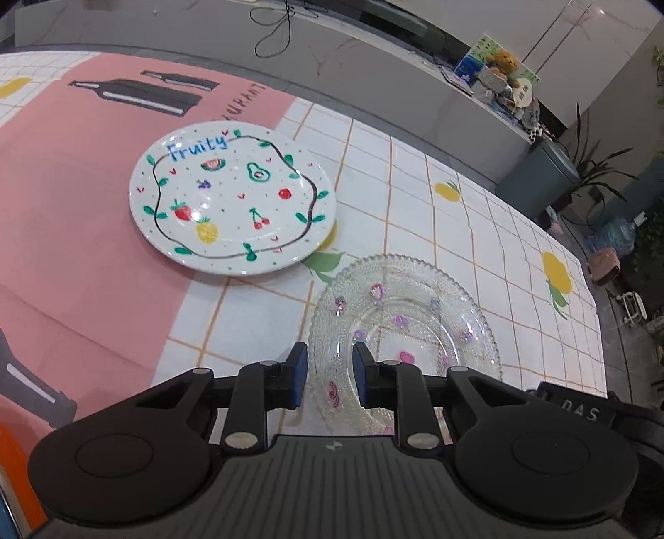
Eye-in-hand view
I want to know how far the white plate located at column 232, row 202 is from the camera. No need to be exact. ~20 cm
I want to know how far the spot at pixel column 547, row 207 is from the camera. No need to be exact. ~119 cm
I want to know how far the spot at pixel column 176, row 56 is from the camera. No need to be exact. ~97 cm
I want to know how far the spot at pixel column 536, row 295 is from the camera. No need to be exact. ~30 cm
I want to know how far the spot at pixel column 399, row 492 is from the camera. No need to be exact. ~4 cm
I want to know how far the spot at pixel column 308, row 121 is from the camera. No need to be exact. ~29 cm
